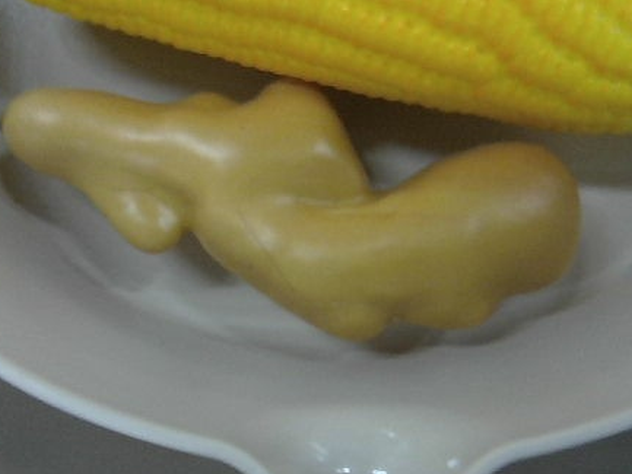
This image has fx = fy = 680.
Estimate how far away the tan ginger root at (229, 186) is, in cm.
16.0
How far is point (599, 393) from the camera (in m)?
0.147
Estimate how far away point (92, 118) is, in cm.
15.8
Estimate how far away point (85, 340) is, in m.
0.162
